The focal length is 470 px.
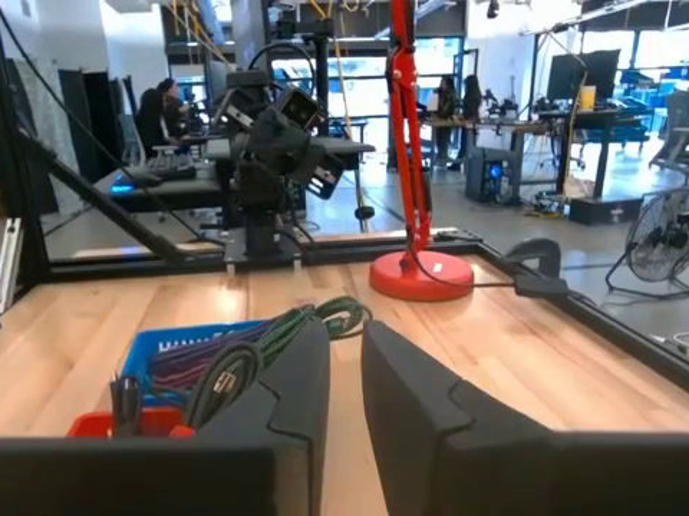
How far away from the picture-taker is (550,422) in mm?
394

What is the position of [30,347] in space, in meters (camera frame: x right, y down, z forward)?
(-0.359, 0.103, 0.498)

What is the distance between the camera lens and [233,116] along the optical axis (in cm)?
54.4

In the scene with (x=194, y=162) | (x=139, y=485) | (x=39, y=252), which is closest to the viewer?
(x=139, y=485)

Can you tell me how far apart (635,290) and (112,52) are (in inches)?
184.16

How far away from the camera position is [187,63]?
442.6 cm

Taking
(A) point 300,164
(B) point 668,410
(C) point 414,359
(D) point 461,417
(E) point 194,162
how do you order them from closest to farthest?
(D) point 461,417, (C) point 414,359, (B) point 668,410, (A) point 300,164, (E) point 194,162

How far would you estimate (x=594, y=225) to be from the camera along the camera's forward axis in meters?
4.40

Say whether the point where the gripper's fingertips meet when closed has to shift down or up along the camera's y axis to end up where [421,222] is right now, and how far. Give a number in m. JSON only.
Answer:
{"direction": "up", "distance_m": 0.068}

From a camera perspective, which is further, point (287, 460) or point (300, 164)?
point (300, 164)

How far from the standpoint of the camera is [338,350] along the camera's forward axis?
50.3cm

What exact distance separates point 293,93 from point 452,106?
189.73 inches

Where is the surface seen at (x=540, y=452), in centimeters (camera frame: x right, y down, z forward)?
(1.8, 1.8, 4.4)

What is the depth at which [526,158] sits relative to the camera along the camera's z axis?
5.18 meters

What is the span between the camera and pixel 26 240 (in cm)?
66.5

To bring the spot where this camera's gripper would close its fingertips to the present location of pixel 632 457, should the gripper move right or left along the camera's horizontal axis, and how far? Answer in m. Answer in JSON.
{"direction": "right", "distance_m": 0.021}

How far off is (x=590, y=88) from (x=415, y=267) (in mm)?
4639

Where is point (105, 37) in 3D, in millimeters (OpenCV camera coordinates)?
(-2233, -2061, 4148)

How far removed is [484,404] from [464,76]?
18.187 feet

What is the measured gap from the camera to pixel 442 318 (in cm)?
58.0

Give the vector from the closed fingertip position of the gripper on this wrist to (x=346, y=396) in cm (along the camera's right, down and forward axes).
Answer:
(0.1, 10.6, 31.3)

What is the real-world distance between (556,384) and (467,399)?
42.7 centimetres

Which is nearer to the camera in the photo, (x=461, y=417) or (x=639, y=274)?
(x=461, y=417)

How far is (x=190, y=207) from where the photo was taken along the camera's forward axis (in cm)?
119.2

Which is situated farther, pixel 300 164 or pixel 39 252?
pixel 39 252

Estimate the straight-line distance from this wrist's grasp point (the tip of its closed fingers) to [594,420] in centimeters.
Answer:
37.0

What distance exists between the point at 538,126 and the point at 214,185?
4.18 m
